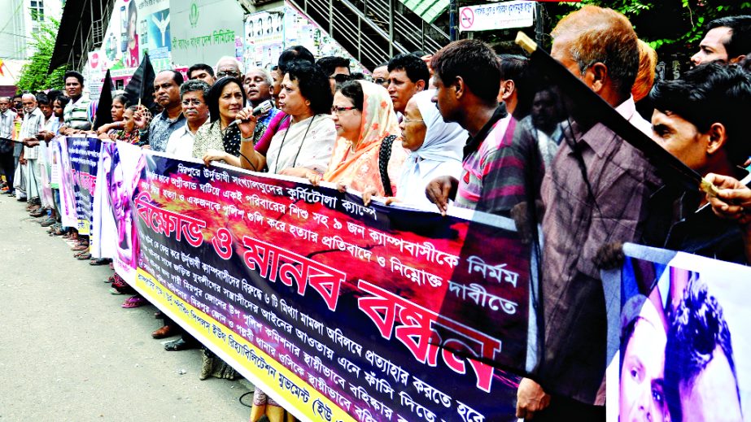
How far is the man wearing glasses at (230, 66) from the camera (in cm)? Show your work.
Edges: (214, 68), (241, 68)
Physical size ~ 25.8 cm
Size in pixels = 241 - 214 = 27 px
Focal length ~ 650 px
Depth = focal length * physical size / size in pixels = 650 * 25.8 / 27 = 621.1 cm
